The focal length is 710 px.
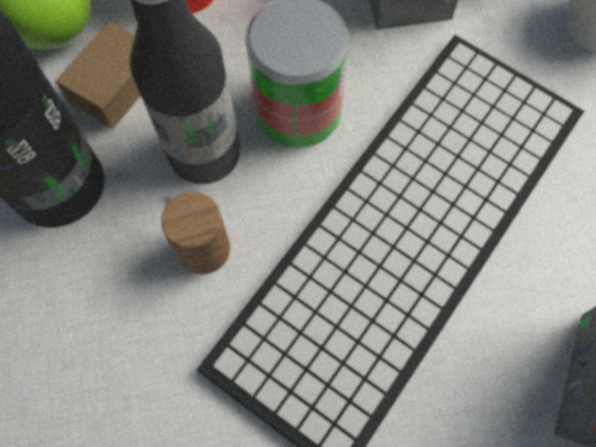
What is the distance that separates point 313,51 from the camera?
49.5cm

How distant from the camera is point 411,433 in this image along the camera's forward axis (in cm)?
51.3

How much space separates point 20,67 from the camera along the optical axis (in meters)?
0.410

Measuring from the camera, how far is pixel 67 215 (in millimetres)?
555

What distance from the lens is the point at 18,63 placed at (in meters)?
0.408

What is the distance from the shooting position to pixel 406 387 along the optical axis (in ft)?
1.718

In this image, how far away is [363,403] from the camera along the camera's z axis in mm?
504

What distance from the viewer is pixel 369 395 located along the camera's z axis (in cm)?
50.5

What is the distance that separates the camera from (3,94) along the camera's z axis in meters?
0.405
